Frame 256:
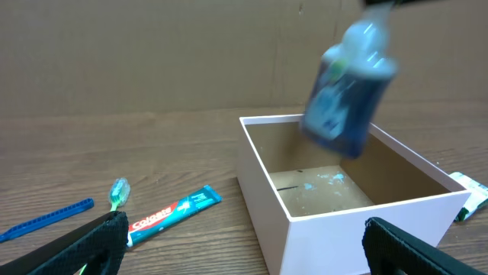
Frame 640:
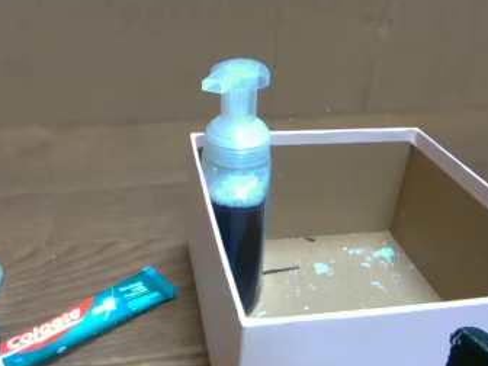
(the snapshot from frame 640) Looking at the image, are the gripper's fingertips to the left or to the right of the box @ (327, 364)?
left
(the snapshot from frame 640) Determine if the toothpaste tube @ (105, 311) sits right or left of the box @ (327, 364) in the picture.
left
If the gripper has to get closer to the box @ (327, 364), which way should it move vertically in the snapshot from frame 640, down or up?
down
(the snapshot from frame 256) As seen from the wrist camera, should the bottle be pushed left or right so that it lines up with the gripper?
left
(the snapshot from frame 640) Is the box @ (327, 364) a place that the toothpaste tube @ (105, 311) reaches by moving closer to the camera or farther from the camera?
closer
